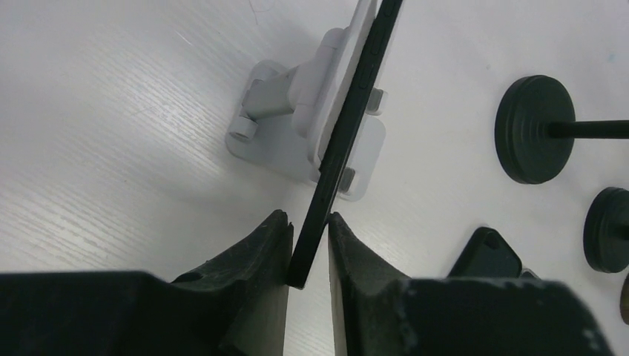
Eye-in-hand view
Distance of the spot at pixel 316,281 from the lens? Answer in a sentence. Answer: From the lens, the spot at pixel 316,281 is about 24.2 cm away.
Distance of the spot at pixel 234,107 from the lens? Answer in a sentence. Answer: From the lens, the spot at pixel 234,107 is about 20.6 cm away.
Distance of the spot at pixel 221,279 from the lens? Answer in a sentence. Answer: From the lens, the spot at pixel 221,279 is about 7.2 cm away.
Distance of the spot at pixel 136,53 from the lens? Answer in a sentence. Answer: From the lens, the spot at pixel 136,53 is about 18.1 cm away.
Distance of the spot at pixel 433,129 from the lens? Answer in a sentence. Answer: From the lens, the spot at pixel 433,129 is about 27.9 cm away.
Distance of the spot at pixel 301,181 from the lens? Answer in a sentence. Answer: From the lens, the spot at pixel 301,181 is about 22.8 cm away.
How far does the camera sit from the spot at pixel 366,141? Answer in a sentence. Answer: From the viewpoint of this photo, the spot at pixel 366,141 is 24.3 cm away.
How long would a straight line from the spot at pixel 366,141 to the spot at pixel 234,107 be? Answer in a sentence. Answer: A string stretched from the spot at pixel 366,141 to the spot at pixel 234,107 would measure 9.8 cm.
